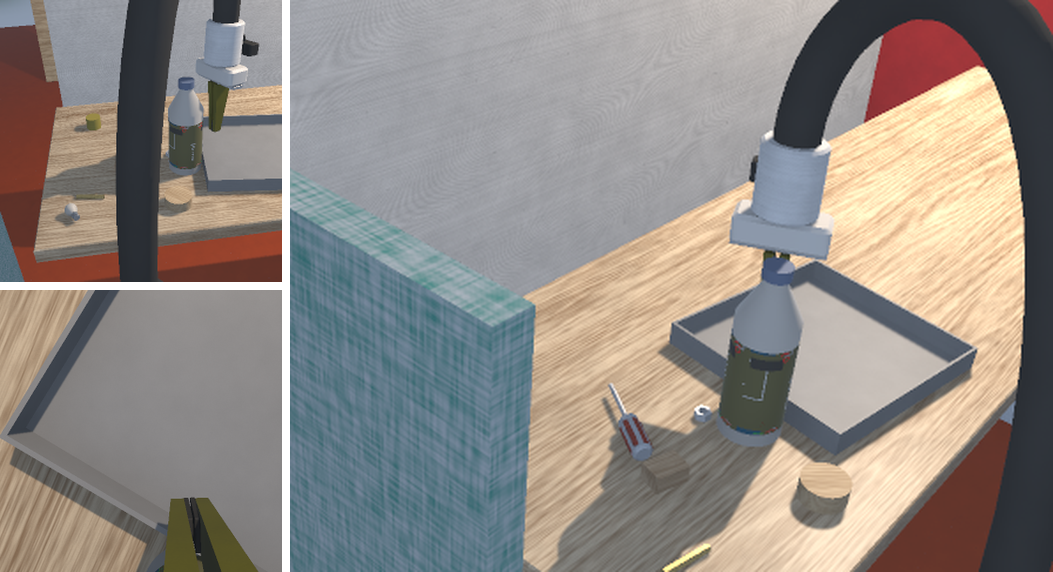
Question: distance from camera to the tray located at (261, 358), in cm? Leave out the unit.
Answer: 18.7

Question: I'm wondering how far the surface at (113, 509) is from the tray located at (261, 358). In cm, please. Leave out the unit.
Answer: 14.2

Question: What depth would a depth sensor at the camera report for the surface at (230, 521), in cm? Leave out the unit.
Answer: 21.0

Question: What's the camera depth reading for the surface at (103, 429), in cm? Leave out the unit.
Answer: 20.3

